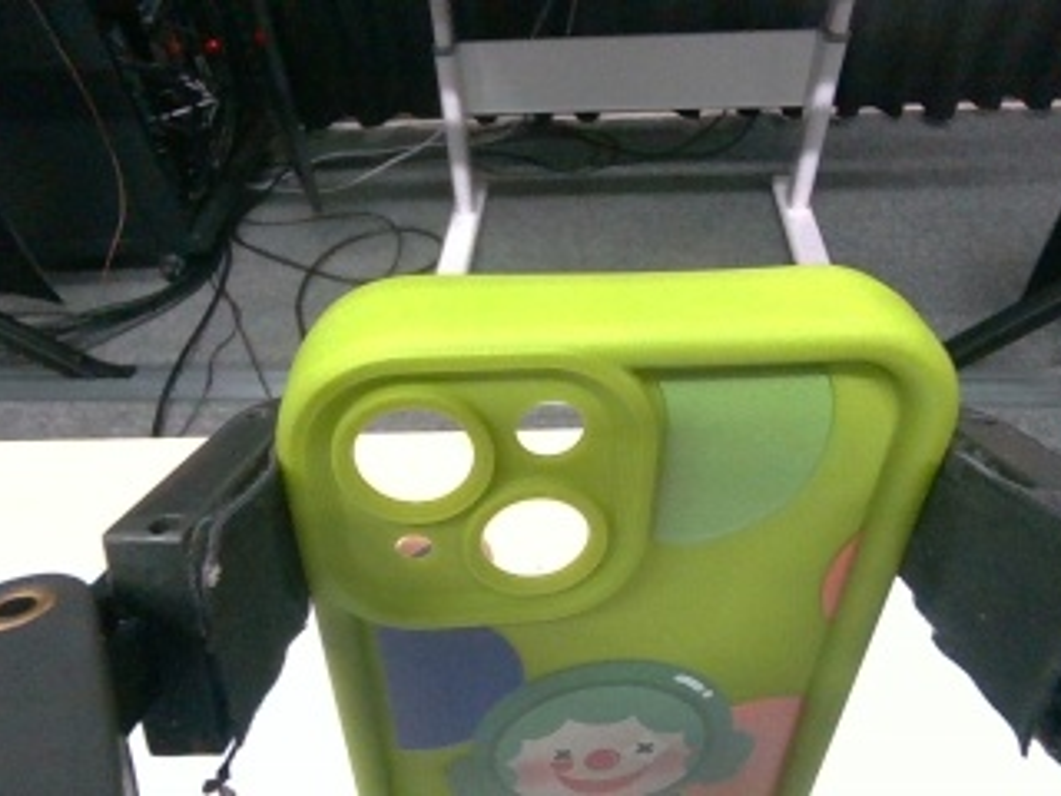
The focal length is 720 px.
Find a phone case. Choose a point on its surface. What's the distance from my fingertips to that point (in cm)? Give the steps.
Where the fingertips would meet: at (589, 438), depth ≈ 11.2 cm
Phone case: at (598, 582), depth ≈ 8.2 cm
Forward = object depth - fingertip depth = 8.2 - 11.2 = -3.0 cm
Right of the fingertips ≈ -0.1 cm
Down from the fingertips ≈ 1.5 cm
Distance = sqrt(forward^2 + right^2 + down^2) = sqrt((-3.0)^2 + (-0.1)^2 + 1.5^2) = 3.4 cm
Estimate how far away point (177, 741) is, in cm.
7.0
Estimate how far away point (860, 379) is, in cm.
7.5
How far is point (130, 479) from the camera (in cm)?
39.3
